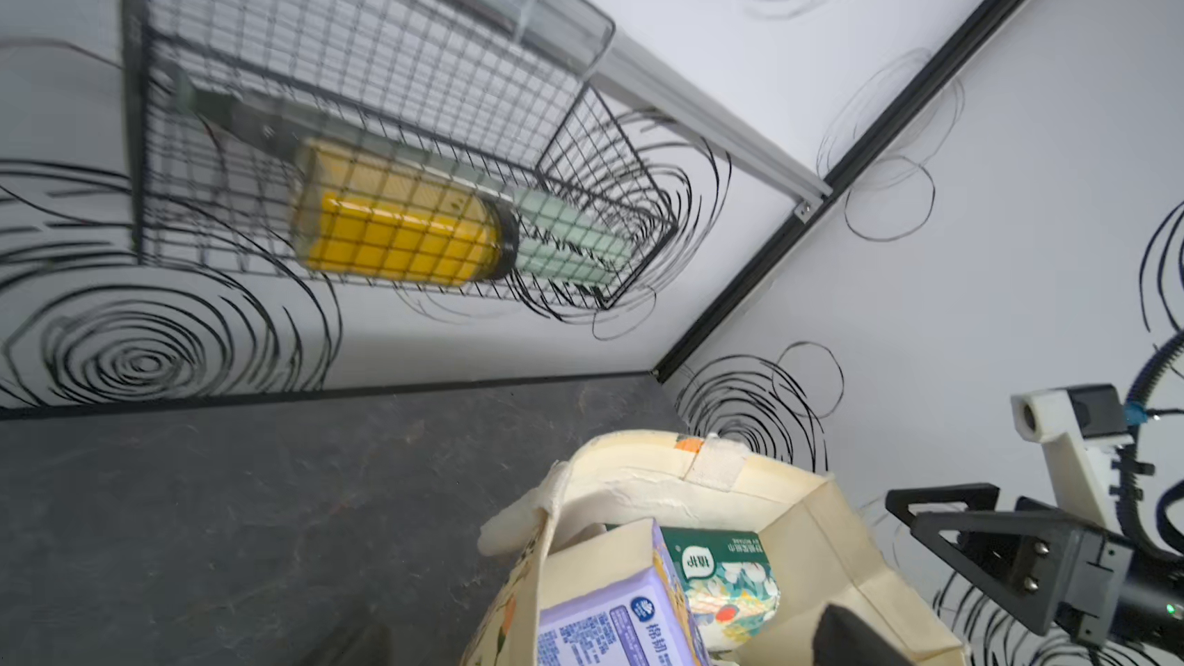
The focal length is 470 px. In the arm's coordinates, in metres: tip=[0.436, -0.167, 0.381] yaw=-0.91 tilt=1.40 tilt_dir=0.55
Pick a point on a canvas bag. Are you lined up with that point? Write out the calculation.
Canvas bag: at (815, 543)
Going straight down, the gripper lands: below the picture
Gap right in the picture ≈ 0.259 m
Gap up in the picture ≈ 0.154 m
Picture right, in the arm's axes = (cos(yaw), sin(yaw)) = (cos(-0.91), sin(-0.91)) = (0.614, -0.790)
Picture up, in the arm's axes = (-sin(yaw), cos(yaw)) = (0.790, 0.614)
Move = gap right · picture right + gap up · picture up = 0.259 · (0.614, -0.790) + 0.154 · (0.790, 0.614) = (0.281, -0.110) m
New position = tip + move = (0.436, -0.167) + (0.281, -0.110) = (0.717, -0.277) m
Length of the move = √(0.281² + (-0.110)²) = 0.302 m
Lined up (within 0.02 m)? 0.302 ≥ 0.02, so no
